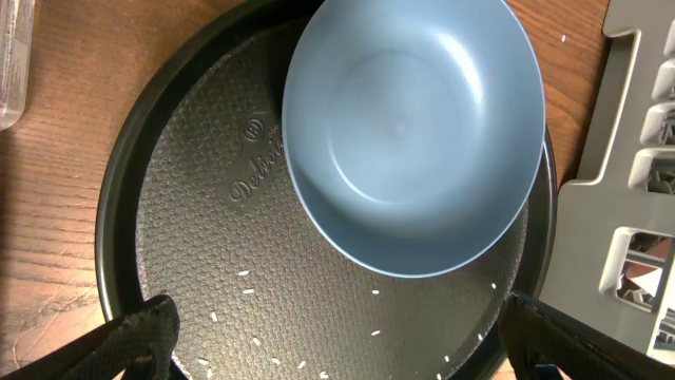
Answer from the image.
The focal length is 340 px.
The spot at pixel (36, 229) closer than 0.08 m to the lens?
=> Nope.
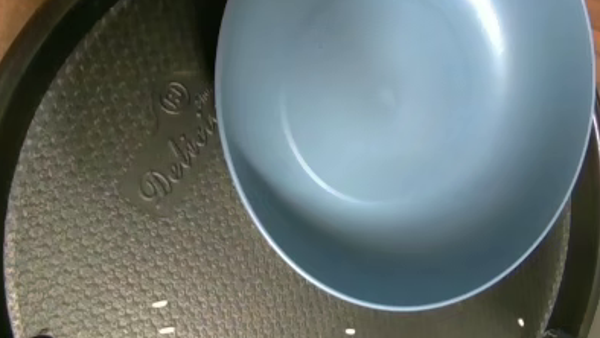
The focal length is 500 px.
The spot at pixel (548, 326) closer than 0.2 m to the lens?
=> Nope.
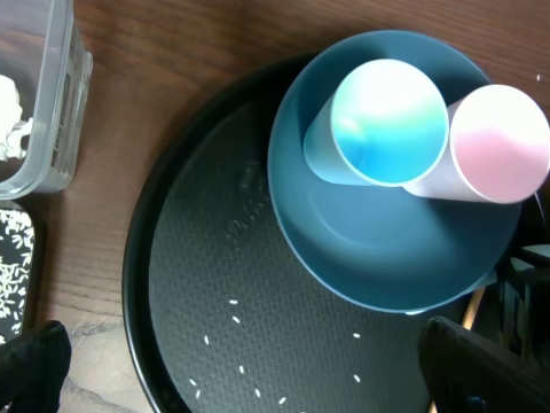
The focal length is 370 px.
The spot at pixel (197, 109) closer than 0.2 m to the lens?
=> Nope.
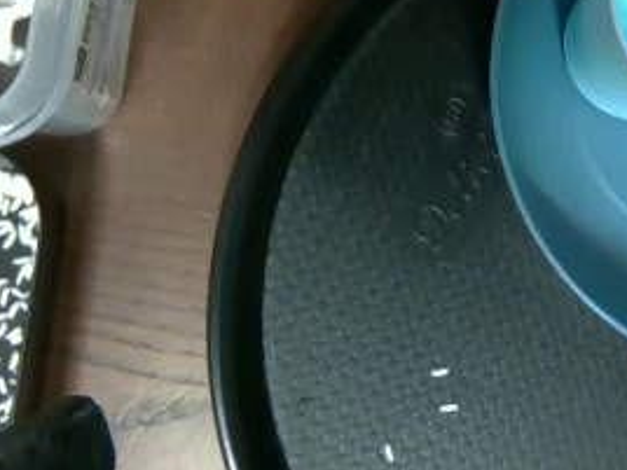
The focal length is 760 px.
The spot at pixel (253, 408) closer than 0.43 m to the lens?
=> Yep.
